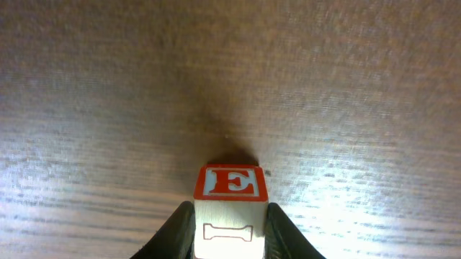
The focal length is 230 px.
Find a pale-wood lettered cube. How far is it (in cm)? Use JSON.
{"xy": [231, 191], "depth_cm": 8.9}
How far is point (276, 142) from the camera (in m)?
0.113
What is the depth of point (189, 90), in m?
0.105
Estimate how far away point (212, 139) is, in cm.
11.3
